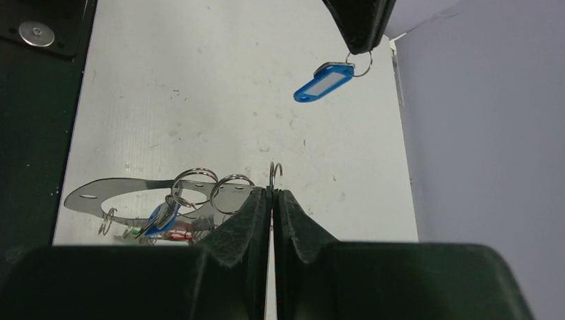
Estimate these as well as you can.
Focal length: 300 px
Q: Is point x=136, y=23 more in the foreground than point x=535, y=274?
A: Yes.
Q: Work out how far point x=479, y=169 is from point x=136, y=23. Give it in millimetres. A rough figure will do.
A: It comes to 721 millimeters.
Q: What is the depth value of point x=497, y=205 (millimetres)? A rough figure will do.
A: 635 millimeters, roughly.
